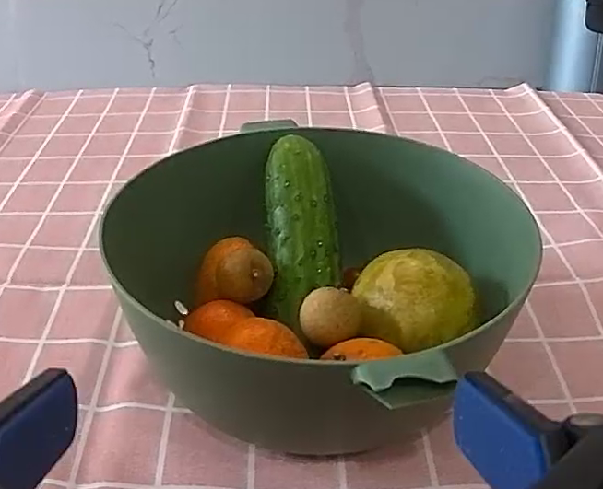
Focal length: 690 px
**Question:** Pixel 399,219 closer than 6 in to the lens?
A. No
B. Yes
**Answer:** A.

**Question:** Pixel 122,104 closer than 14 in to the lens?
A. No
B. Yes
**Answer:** A.

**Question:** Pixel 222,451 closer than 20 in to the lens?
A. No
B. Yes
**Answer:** B.

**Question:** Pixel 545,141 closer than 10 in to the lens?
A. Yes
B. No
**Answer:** B.

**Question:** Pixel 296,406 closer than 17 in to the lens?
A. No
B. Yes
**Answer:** B.

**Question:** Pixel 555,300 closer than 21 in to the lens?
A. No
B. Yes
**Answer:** B.

